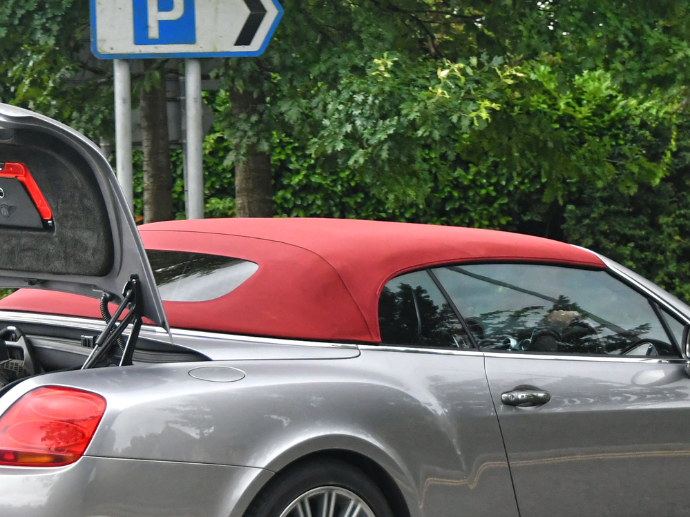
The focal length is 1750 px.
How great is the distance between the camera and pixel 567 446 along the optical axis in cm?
582

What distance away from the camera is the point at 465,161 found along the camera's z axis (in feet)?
62.9

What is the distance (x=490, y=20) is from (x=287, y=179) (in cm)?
664

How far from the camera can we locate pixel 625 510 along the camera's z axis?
6.00m

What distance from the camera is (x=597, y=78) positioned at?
721 inches

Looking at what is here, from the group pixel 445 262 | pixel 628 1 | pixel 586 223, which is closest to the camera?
pixel 445 262

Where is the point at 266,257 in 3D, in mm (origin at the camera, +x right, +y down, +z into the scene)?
(-255, -5, 5668)

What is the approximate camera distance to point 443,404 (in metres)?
5.50

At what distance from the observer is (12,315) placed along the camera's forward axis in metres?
5.93

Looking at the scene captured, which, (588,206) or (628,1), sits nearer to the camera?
(628,1)

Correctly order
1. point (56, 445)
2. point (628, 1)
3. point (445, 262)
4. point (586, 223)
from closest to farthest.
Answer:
point (56, 445)
point (445, 262)
point (628, 1)
point (586, 223)

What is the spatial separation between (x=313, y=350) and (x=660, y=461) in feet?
4.68

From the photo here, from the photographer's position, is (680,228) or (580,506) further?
(680,228)

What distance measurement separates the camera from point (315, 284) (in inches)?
219

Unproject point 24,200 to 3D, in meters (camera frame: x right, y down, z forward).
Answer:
(-1.03, -0.19, 5.60)

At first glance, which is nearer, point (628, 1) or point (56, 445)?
point (56, 445)

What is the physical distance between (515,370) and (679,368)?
2.62 ft

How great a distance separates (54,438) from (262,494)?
639mm

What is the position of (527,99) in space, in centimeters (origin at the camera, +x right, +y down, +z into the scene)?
(137, -120, 1328)

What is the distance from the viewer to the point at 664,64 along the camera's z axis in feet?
41.0

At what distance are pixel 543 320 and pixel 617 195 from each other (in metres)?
14.1

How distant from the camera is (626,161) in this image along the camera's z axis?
19.2 metres

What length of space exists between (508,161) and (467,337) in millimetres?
8339
